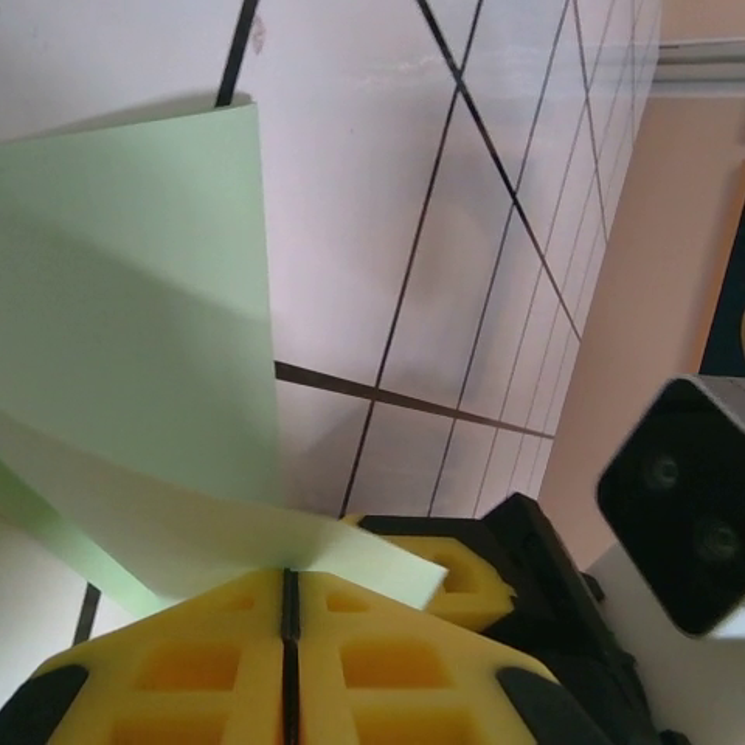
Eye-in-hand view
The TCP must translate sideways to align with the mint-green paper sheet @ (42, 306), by 3cm to the left.
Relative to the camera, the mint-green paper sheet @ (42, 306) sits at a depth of 8cm.
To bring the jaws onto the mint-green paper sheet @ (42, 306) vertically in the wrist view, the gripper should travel 4cm up.
